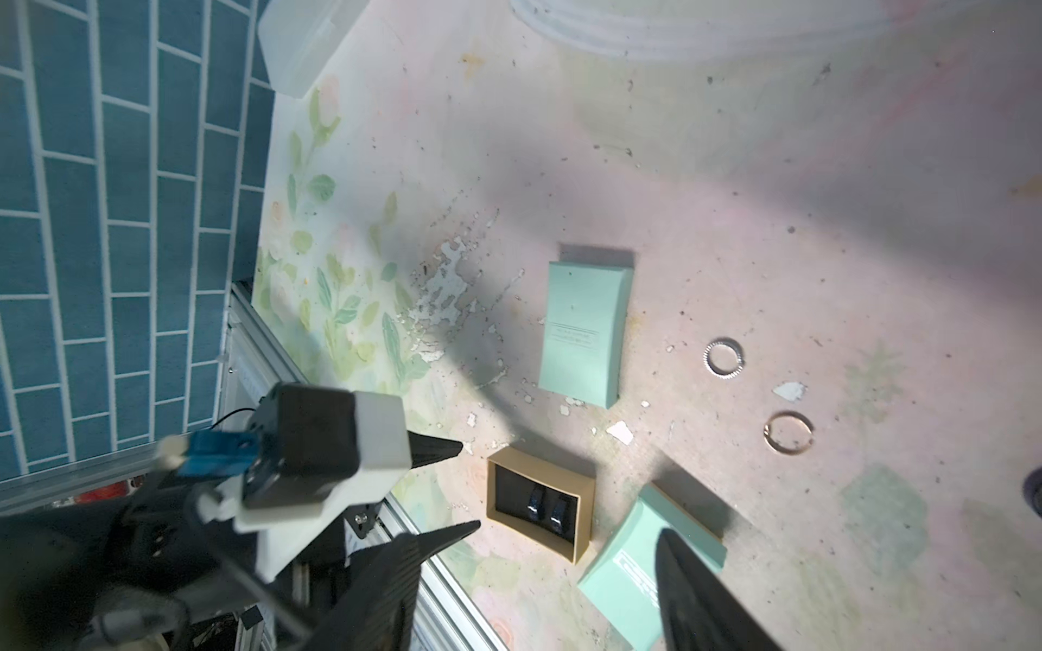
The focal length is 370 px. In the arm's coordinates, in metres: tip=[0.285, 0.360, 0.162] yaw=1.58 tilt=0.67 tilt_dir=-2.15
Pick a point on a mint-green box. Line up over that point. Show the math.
Mint-green box: pixel (616, 584)
Going straight down, the gripper lands at: (667, 404)
Error right in the image ≈ -0.019 m
Error up in the image ≈ -0.099 m
Image right, in the arm's axes = (cos(yaw), sin(yaw)) = (cos(1.58), sin(1.58)) = (-0.009, 1.000)
Image up, in the arm's axes = (-sin(yaw), cos(yaw)) = (-1.000, -0.009)
Move = error right × image right + error up × image up = -0.019 × (-0.009, 1.000) + (-0.099) × (-1.000, -0.009) = (0.099, -0.018) m
Target = tip + move = (0.285, 0.360) + (0.099, -0.018) = (0.384, 0.342) m
Length of the move = √(0.099² + (-0.018)²) = 0.101 m
Lined up before the move (within 0.02 m)? 0.101 ≥ 0.02, so no
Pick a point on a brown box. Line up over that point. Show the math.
Brown box: pixel (533, 468)
Going straight down, the gripper lands at: (667, 404)
Error right in the image ≈ -0.087 m
Error up in the image ≈ -0.055 m
Image right, in the arm's axes = (cos(yaw), sin(yaw)) = (cos(1.58), sin(1.58)) = (-0.009, 1.000)
Image up, in the arm's axes = (-sin(yaw), cos(yaw)) = (-1.000, -0.009)
Move = error right × image right + error up × image up = -0.087 × (-0.009, 1.000) + (-0.055) × (-1.000, -0.009) = (0.056, -0.087) m
Target = tip + move = (0.285, 0.360) + (0.056, -0.087) = (0.341, 0.273) m
Length of the move = √(0.056² + (-0.087)²) = 0.103 m
Lined up before the move (within 0.02 m)? 0.103 ≥ 0.02, so no
